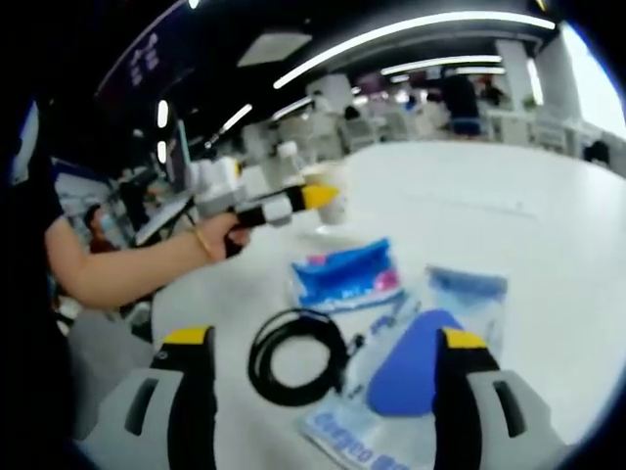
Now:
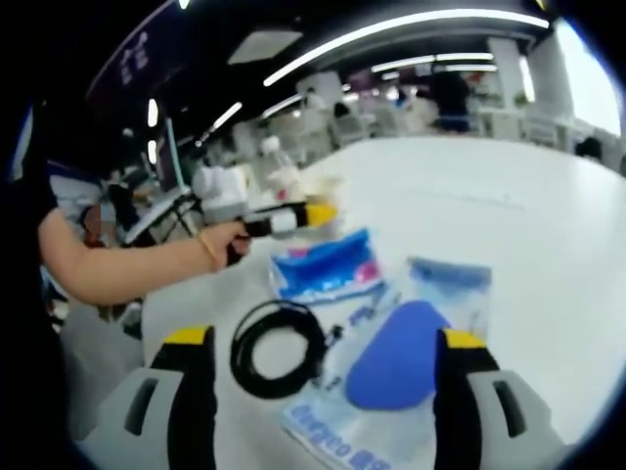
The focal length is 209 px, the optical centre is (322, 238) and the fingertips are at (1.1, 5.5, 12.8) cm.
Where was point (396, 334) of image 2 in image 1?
[417, 343]
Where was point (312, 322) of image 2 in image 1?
[334, 331]
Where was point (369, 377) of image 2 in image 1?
[390, 385]
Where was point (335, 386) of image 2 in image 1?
[357, 394]
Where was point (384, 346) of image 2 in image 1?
[405, 354]
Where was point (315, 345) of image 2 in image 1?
[337, 354]
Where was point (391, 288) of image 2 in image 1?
[411, 297]
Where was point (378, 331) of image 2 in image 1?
[398, 340]
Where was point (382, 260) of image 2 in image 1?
[402, 269]
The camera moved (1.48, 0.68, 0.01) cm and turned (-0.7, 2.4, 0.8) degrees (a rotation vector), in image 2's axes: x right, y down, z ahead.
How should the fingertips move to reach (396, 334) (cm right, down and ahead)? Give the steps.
Match in image 1: (417, 343)
Lens distortion: too large to triangulate
Estimated depth ≈ 15.8 cm
Right of the camera ≈ 6.4 cm
Down from the camera ≈ 8.2 cm
Offset = (right, down, depth) - fingertips = (6.4, 8.2, 15.8) - (1.1, 5.5, 12.8) = (5.3, 2.7, 3.0) cm
Would closing now pinch that exact spot? no
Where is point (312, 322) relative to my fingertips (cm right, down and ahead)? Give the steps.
Match in image 1: (334, 331)
Lens distortion: too large to triangulate
Estimated depth ≈ 19.6 cm
Right of the camera ≈ -1.0 cm
Down from the camera ≈ 8.4 cm
Offset = (right, down, depth) - fingertips = (-1.0, 8.4, 19.6) - (1.1, 5.5, 12.8) = (-2.1, 2.9, 6.8) cm
Would closing now pinch that exact spot? no
